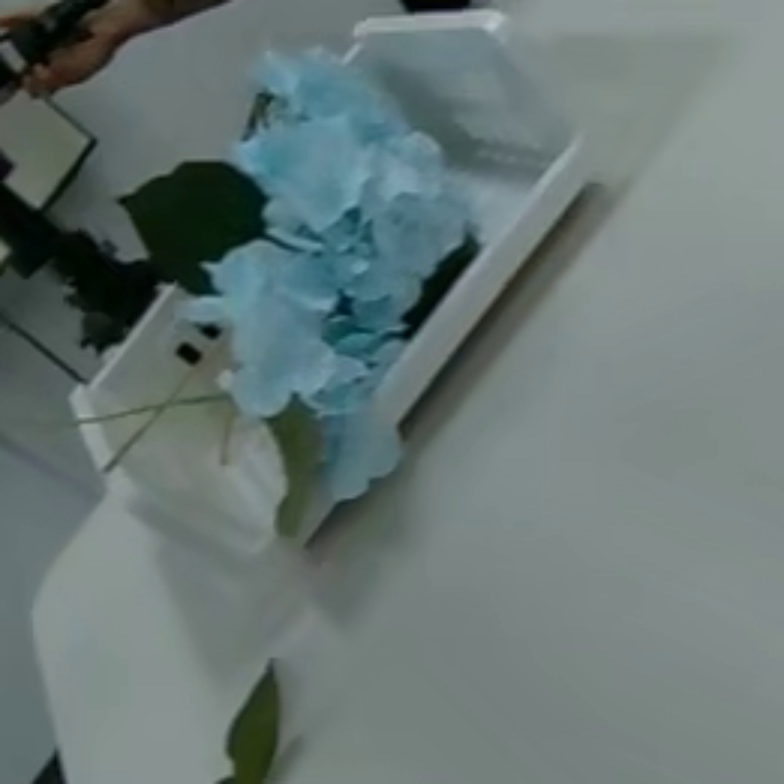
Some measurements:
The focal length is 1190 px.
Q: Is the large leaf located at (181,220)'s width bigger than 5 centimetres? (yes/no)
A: Yes.
